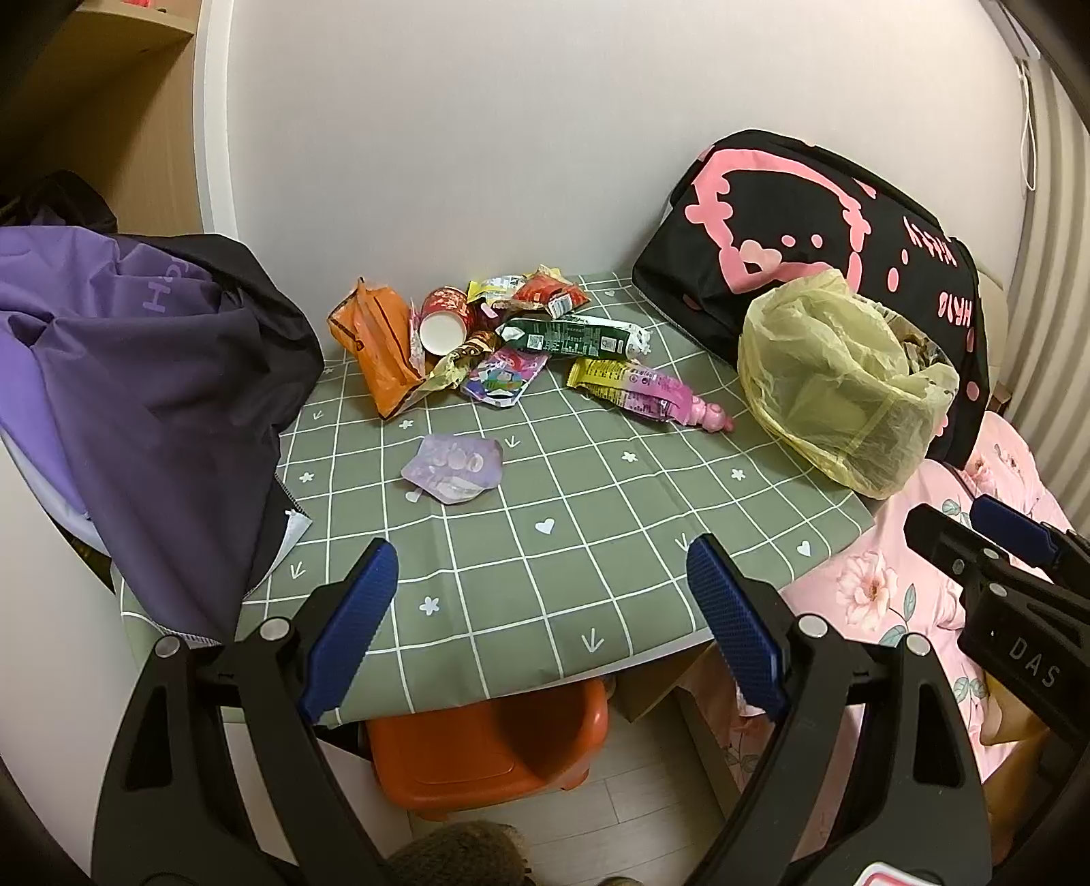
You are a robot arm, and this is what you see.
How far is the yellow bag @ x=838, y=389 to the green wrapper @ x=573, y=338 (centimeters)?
27.1

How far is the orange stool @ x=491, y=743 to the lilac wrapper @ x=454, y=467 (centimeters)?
54.1

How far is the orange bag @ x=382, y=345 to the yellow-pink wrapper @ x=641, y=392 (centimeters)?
25.5

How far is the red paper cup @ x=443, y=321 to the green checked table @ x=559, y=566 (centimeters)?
27.9

